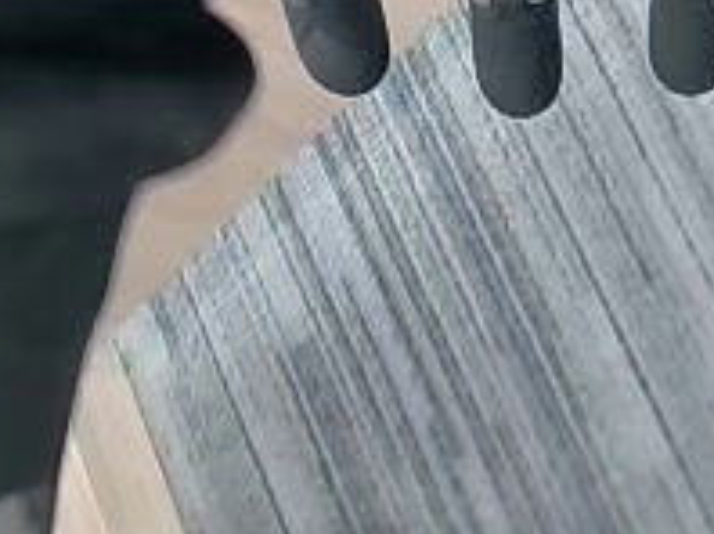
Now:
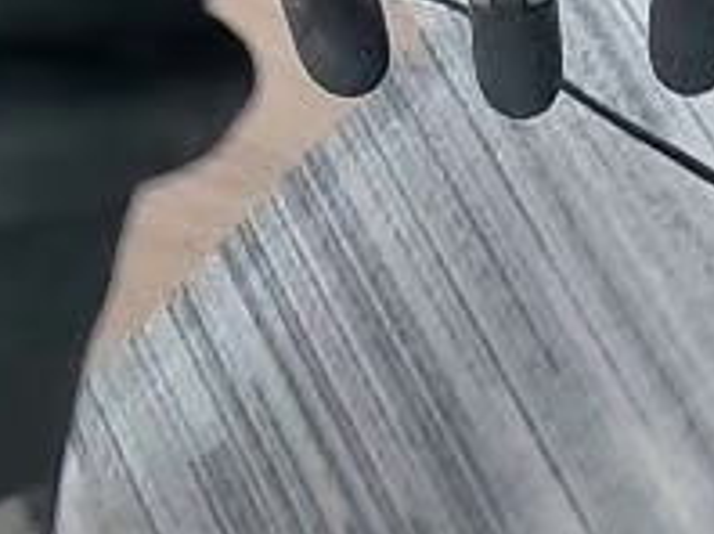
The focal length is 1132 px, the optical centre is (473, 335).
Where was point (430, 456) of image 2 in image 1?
[516, 362]
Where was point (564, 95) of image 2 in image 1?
out of view
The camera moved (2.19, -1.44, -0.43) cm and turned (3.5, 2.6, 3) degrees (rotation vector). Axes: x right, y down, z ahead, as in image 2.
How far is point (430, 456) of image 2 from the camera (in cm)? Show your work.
Same point in image 1: (516, 362)
Lens distortion: small
Corrected for the turn = (516, 362) rotated by (-3.5, -2.6, -3) degrees = (468, 430)
Shift in x = 468 - 430 = 38 px
Pixels from centre = 468 - 473 = -5 px
Depth = (focal length * move right - pixels from centre * move ahead) / shift = (1132 * 2.19 - (-5) * (-0.43)) / 38 = (2479.08 - 2.15) / 38 = 2476.93 / 38 = 65.2 cm
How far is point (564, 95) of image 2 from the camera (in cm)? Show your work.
Same point in image 1: out of view, so can't triangulate
Depth by eye: about 65.9 cm
